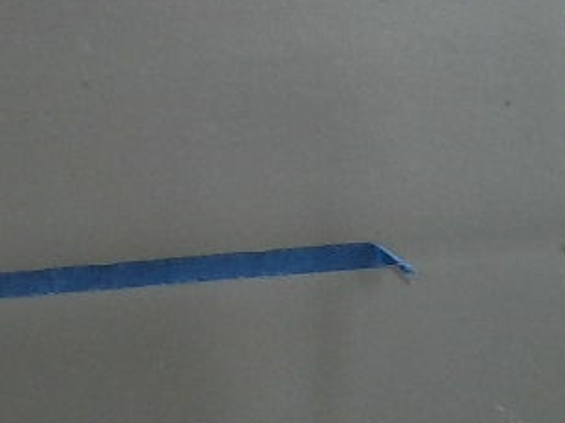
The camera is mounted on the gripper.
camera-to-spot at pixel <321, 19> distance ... 13.0 inches
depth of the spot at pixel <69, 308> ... 12.7 inches
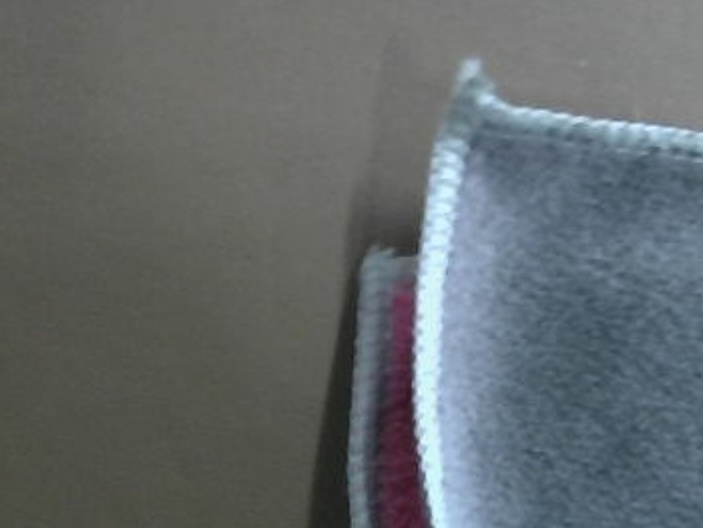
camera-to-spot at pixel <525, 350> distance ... 7.1 inches
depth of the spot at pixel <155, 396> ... 6.7 inches
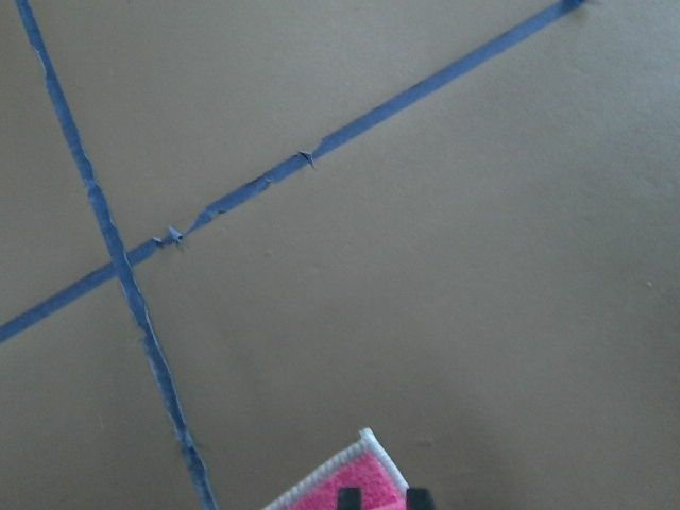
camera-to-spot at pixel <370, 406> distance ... 9.4 inches
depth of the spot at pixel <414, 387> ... 9.4 inches
